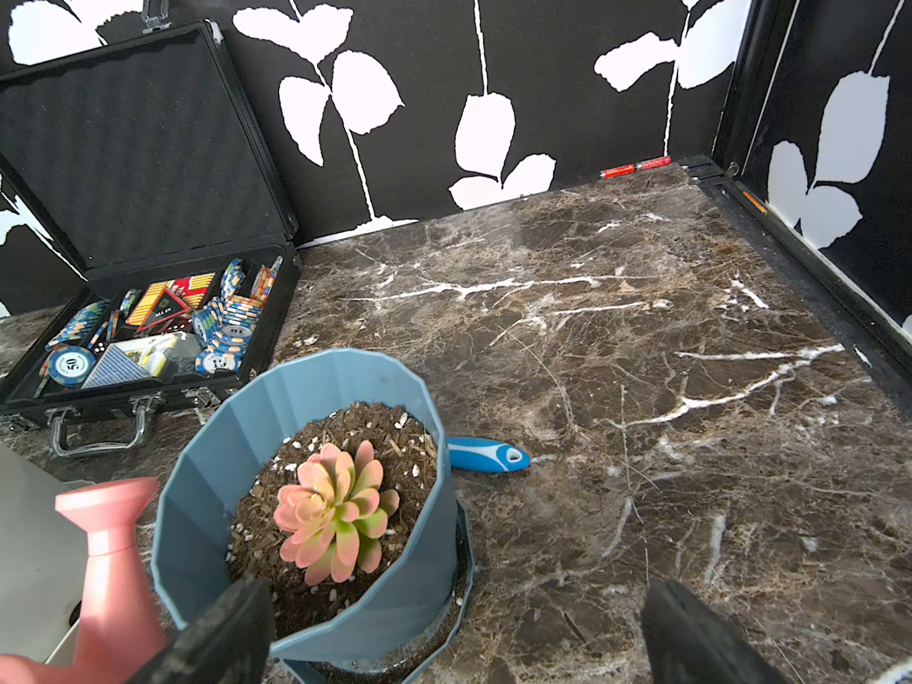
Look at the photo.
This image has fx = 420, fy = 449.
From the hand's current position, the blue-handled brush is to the right.
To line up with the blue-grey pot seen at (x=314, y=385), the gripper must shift left.
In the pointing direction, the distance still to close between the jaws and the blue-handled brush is 182 mm.
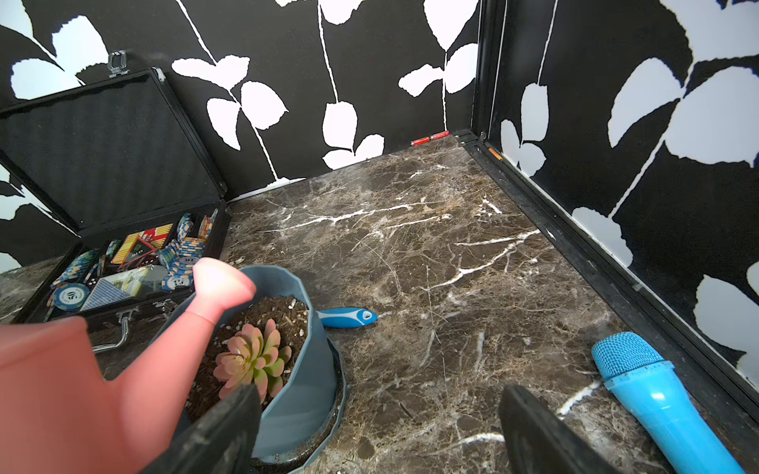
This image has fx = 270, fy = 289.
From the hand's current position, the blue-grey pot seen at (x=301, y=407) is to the left.
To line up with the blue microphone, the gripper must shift right.
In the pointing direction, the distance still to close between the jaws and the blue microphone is 79 mm.
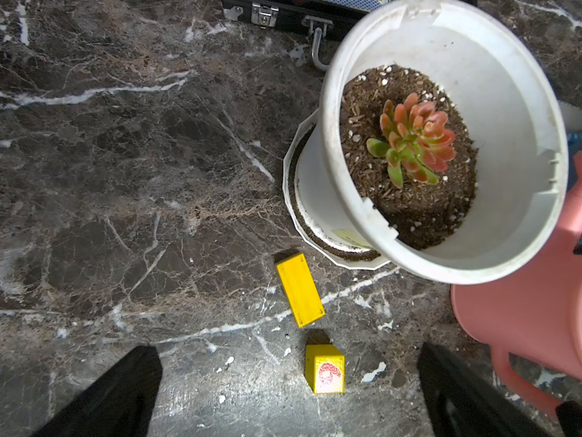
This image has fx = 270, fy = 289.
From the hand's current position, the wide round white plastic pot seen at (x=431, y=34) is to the right.
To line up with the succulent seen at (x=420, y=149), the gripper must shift right.
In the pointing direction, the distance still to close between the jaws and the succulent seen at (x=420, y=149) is 122 mm.
